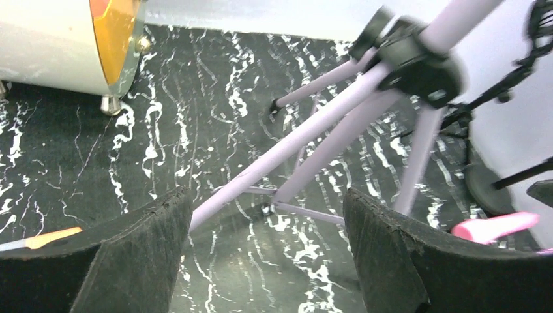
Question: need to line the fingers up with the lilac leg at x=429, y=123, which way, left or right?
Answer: right

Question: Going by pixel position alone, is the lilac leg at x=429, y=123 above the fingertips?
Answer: yes

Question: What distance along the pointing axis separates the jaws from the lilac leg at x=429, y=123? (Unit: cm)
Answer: 5.9 cm

